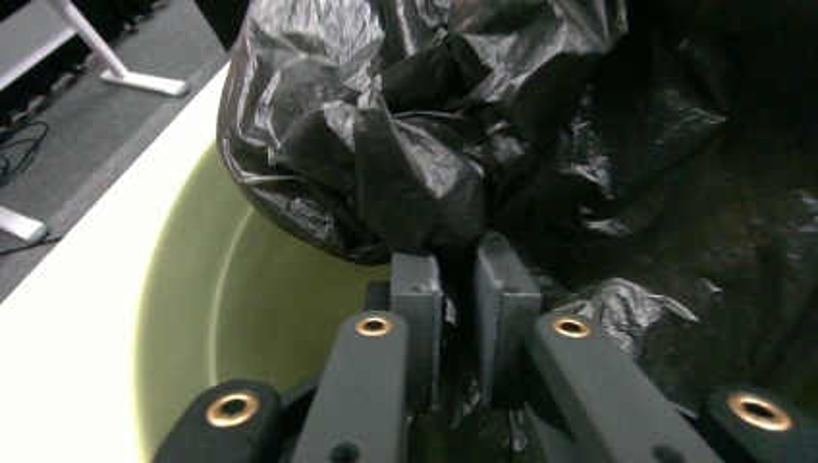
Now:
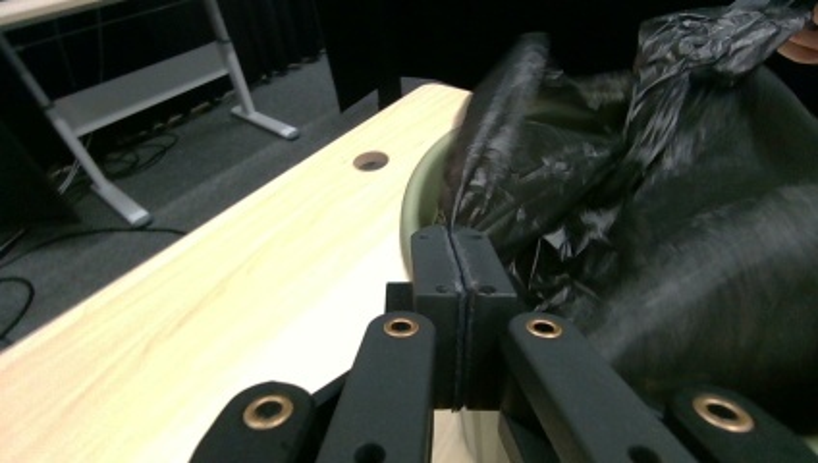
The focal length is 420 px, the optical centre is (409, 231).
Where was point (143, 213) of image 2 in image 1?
[37, 224]
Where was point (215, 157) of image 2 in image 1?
[100, 138]
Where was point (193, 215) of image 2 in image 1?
hidden
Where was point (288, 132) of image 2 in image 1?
[176, 88]
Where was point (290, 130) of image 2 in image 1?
[178, 85]
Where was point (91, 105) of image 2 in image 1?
out of view
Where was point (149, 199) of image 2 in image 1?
[38, 206]
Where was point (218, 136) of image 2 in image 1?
[96, 111]
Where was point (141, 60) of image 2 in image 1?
out of view
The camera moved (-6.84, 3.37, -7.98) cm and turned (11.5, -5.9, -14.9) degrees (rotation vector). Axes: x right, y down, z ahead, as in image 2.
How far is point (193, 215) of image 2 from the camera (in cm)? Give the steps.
In image 1: hidden, so can't triangulate
Depth ≈ 160.5 cm
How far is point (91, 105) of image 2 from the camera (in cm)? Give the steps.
In image 1: out of view, so can't triangulate
Depth ≈ 166.7 cm
